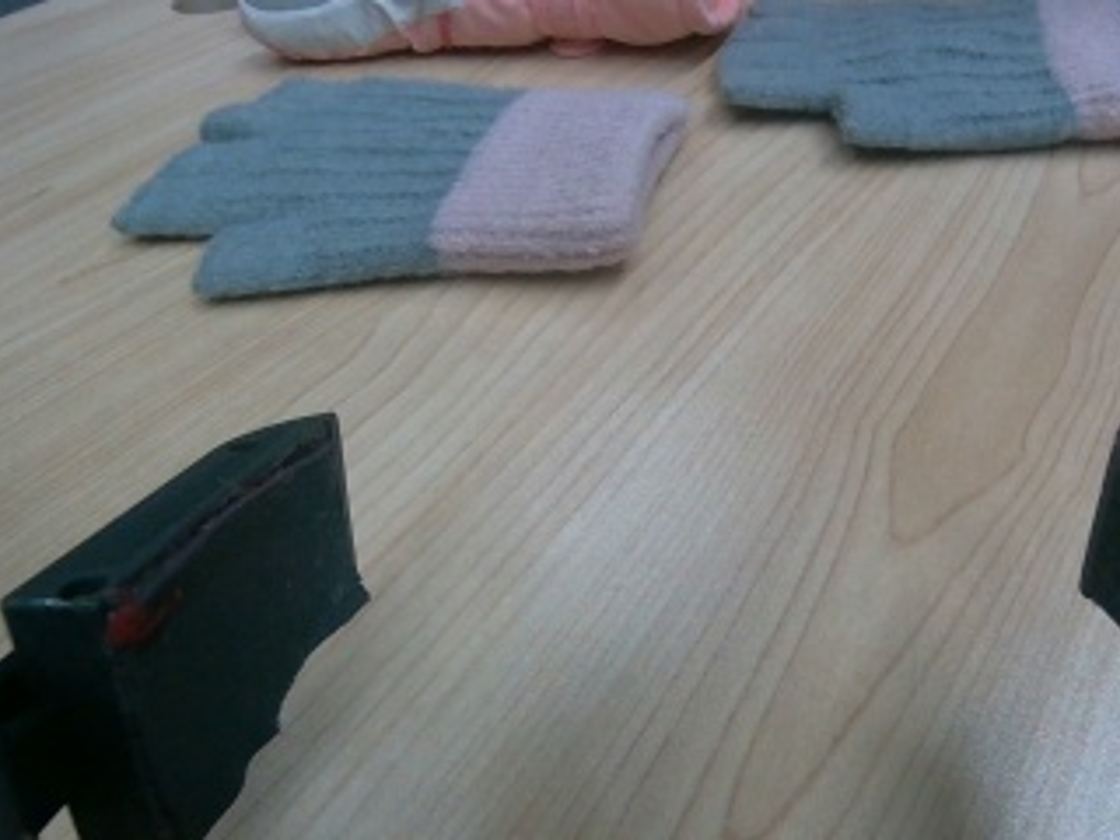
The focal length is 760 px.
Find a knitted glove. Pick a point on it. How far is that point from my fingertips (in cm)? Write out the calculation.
Where the fingertips would meet: at (712, 471), depth ≈ 11.4 cm
Knitted glove: at (351, 183), depth ≈ 21.4 cm
Forward = object depth - fingertip depth = 21.4 - 11.4 = 10.0 cm
Right of the fingertips ≈ -9.3 cm
Down from the fingertips ≈ -7.4 cm
Straight-line distance = sqrt(forward^2 + right^2 + down^2) = sqrt(10.0^2 + (-9.3)^2 + (-7.4)^2) = 15.5 cm
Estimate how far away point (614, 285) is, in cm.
19.2
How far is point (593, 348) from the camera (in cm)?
17.7
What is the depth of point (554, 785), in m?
0.113
